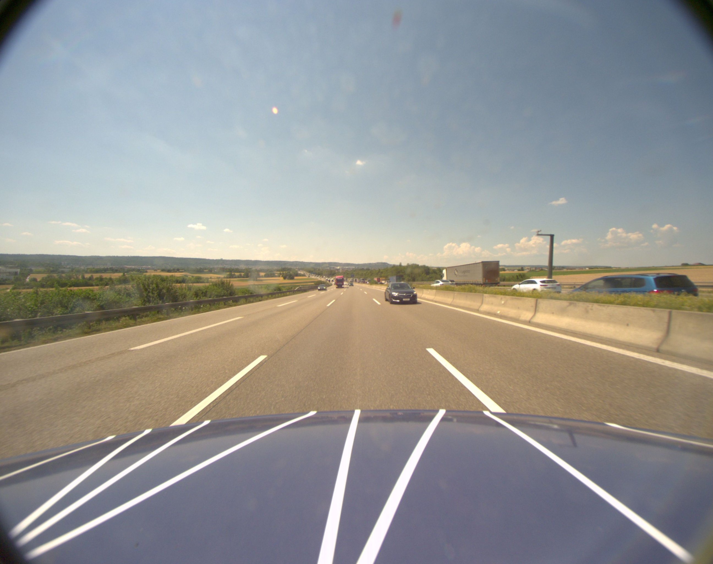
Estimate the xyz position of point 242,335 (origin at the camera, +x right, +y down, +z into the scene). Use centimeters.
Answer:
(-390, 171, 846)

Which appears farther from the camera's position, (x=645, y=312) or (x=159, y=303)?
(x=159, y=303)

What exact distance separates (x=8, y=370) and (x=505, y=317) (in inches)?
559

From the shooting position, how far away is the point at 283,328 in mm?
9313

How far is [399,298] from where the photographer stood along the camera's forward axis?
19.8 meters

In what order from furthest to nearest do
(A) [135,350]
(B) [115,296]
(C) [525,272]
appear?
(C) [525,272]
(B) [115,296]
(A) [135,350]

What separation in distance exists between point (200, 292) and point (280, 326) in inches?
655

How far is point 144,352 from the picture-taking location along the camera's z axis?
6638 mm

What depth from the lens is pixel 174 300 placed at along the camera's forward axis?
18.4 metres

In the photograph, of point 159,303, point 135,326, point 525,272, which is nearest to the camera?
point 135,326

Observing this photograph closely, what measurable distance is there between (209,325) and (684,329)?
14.1 m

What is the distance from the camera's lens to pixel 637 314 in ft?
20.3

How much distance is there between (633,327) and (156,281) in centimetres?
2288

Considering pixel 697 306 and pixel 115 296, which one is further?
pixel 115 296

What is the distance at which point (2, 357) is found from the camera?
6.74 m

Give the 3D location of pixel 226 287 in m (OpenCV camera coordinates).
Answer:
(-13.99, 0.26, 26.62)

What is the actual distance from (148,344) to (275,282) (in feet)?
126

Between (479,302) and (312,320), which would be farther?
(479,302)

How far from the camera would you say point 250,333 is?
8.88 meters

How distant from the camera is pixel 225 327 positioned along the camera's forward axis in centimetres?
1027

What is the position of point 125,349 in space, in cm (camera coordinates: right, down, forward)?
(-668, 185, 721)

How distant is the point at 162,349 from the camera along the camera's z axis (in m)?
6.97

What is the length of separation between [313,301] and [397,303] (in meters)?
8.20
